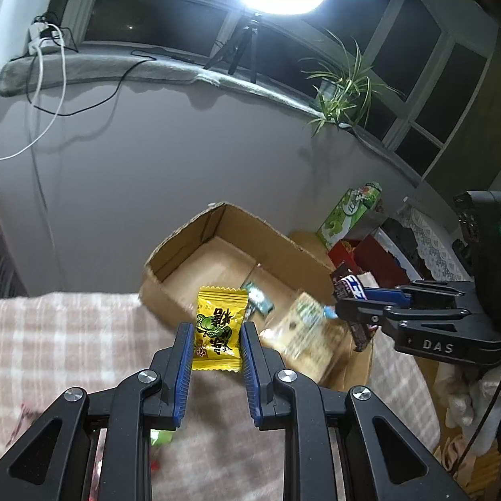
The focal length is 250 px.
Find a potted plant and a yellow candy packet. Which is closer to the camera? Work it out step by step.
Potted plant: at (342, 96), depth: about 44.1 cm
Yellow candy packet: at (219, 328), depth: about 11.7 cm
Depths: 11.7 < 44.1
Closer: yellow candy packet
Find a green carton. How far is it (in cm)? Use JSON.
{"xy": [348, 214], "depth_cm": 80.7}
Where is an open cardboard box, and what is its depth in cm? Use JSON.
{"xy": [182, 248], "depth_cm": 28.9}
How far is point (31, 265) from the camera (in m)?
0.646
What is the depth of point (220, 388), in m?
0.227
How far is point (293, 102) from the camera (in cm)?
49.3
